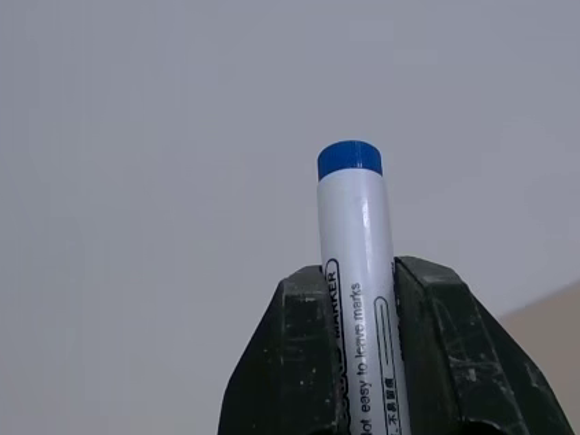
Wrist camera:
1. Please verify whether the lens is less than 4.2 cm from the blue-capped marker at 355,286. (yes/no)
No.
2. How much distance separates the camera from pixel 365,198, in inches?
4.1 in.
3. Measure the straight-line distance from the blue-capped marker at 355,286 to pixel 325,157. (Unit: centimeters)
3.2 cm.
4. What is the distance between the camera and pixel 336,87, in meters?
0.508 m.
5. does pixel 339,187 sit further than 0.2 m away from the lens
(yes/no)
No.
